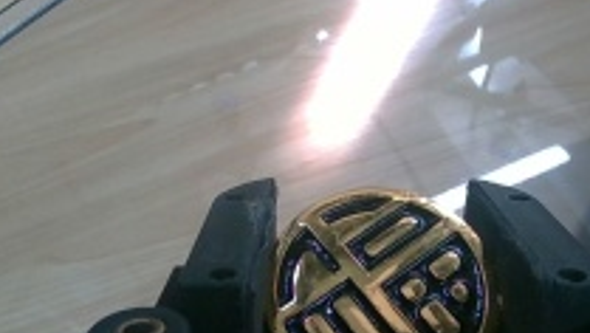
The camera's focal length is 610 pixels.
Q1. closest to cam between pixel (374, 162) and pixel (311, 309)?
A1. pixel (311, 309)

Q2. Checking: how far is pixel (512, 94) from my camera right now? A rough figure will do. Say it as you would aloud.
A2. twenty-eight centimetres

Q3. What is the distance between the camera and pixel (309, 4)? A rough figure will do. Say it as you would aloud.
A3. thirty-two centimetres

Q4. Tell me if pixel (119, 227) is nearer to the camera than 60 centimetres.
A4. yes

